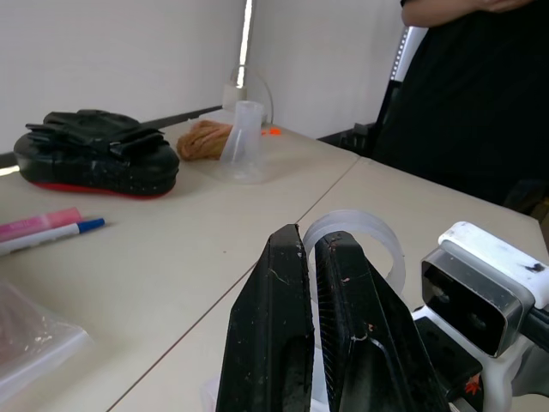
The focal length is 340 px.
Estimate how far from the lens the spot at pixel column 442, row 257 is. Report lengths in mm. 148 millimeters
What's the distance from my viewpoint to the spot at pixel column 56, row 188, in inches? 17.8 inches
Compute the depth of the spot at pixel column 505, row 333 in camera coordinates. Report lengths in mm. 132 millimeters
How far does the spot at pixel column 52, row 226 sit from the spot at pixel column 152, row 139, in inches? 7.1 inches
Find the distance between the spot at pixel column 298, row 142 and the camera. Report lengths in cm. 82.6 centimeters
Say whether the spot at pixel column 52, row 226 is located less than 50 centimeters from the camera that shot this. yes
